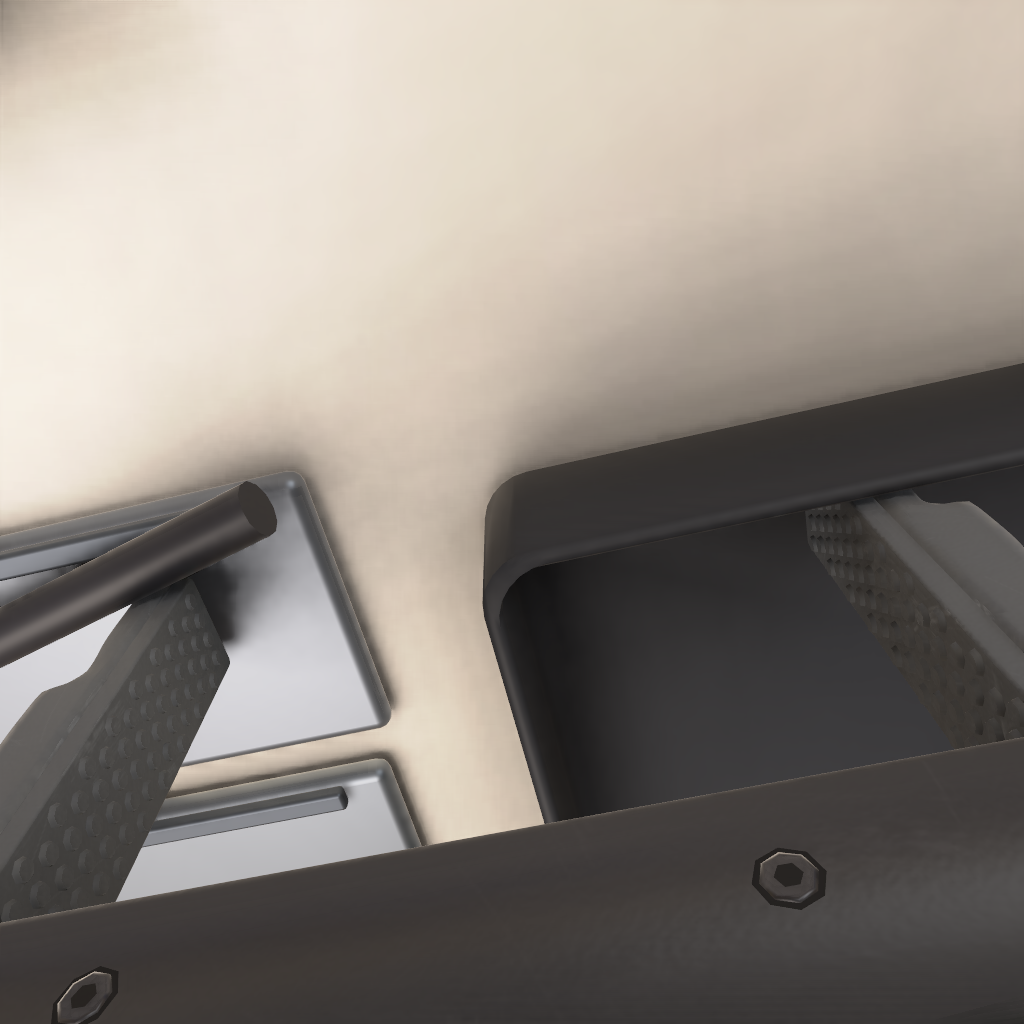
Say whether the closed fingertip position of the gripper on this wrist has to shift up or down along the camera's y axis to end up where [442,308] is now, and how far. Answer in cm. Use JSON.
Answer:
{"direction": "up", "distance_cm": 4.3}

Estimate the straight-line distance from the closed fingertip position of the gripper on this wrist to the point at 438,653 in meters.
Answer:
0.031

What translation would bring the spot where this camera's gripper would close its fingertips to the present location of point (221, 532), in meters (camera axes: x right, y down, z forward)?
(-0.045, -0.005, -0.017)

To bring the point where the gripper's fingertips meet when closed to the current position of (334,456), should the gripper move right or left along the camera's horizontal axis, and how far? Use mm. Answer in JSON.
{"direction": "left", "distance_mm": 30}

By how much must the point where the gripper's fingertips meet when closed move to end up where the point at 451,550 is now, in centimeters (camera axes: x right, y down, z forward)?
(-0.9, -0.1, 0.9)

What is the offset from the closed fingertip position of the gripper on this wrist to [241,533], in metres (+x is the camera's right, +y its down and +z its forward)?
(-0.042, -0.005, -0.017)

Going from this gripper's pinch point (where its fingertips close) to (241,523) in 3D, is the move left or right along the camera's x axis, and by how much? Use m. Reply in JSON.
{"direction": "left", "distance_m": 0.041}

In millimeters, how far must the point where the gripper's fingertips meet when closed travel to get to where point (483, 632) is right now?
24

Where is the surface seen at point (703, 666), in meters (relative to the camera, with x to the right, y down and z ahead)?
(0.039, 0.032, 0.170)

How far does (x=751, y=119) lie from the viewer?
0.129m

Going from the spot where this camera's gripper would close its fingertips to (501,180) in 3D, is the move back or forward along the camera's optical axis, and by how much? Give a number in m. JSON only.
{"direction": "back", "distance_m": 0.020}

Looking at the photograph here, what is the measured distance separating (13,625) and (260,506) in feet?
0.164

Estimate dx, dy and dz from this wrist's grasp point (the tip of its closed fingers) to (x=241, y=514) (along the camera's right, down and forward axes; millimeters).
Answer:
(-41, -8, -18)

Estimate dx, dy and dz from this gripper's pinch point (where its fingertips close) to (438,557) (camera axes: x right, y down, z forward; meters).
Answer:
(-0.012, 0.000, 0.010)

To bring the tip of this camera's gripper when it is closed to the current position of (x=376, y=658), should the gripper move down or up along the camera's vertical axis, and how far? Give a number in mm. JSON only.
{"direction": "down", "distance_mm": 22}

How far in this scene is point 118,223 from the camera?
0.134m

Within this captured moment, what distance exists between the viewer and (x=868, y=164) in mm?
132

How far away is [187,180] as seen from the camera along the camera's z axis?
0.131 metres
